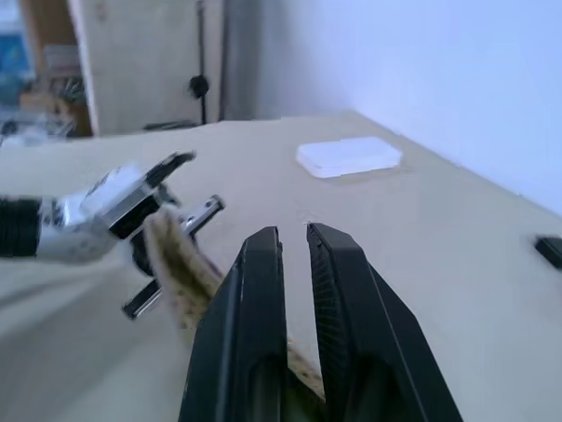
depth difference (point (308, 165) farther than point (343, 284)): 56.4 centimetres
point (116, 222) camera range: 25.3 centimetres
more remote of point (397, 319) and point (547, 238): point (547, 238)
